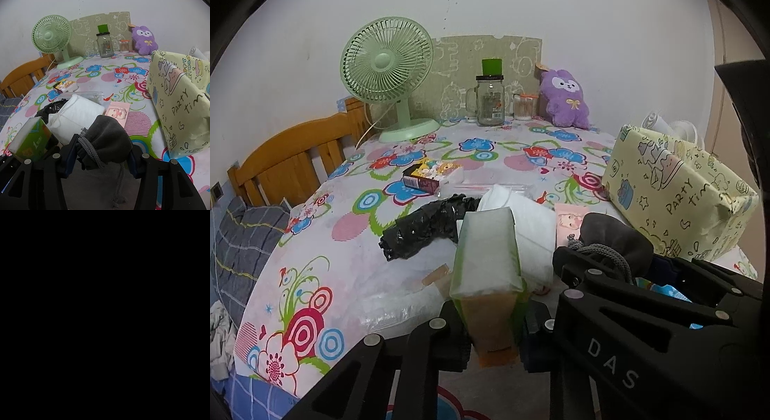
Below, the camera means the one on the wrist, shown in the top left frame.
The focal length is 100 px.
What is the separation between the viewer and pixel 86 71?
1.245 feet

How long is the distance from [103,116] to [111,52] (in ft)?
1.54

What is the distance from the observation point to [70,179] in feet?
0.34

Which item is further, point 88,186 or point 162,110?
point 162,110

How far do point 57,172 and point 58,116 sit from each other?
0.344 ft

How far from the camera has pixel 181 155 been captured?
8.1 centimetres

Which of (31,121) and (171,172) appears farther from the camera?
(31,121)

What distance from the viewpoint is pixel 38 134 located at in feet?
0.29

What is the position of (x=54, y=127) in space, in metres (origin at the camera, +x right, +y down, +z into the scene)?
(-0.077, 0.034, 0.136)

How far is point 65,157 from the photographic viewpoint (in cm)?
6.9

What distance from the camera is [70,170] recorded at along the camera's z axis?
65mm

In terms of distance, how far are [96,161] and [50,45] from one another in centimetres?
51.0

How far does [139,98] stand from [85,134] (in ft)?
0.50

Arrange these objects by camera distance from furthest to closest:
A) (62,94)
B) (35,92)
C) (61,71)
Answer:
1. (61,71)
2. (35,92)
3. (62,94)

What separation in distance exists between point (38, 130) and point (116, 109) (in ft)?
0.43

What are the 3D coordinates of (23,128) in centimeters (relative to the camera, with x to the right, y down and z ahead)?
(-8.9, 2.4, 8.1)

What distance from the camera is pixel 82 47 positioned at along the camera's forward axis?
1.896 feet

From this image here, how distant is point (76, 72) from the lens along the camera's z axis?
397 mm

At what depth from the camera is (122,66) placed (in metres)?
0.36

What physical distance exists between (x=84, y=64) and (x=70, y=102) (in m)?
0.36

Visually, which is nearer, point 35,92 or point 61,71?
point 35,92

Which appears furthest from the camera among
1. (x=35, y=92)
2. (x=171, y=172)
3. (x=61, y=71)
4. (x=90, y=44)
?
(x=90, y=44)

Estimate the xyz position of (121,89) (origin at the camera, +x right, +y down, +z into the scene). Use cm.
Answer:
(4.1, -3.7, 24.0)
